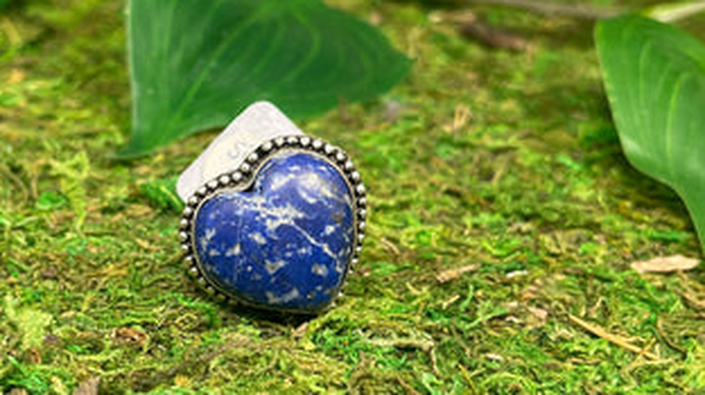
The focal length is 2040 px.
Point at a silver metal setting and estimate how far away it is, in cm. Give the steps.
Pixel: (247, 179)
Endpoints: (181, 235), (344, 150)
Size in the image = sqrt((344 - 181)**2 + (235 - 150)**2) = 184 px
Actual size ~ 2.1 cm
Depth = focal length * actual size / size in the image = 2040 * 2.1 / 184 = 23.3 cm
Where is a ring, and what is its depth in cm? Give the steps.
Pixel: (272, 215)
Endpoints: (242, 111), (299, 314)
Size in the image = sqrt((299 - 242)**2 + (314 - 111)**2) = 211 px
Actual size ~ 2.4 cm
Depth = focal length * actual size / size in the image = 2040 * 2.4 / 211 = 23.2 cm
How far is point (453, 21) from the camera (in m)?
0.316
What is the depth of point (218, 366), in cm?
22.8
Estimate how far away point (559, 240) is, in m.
0.257
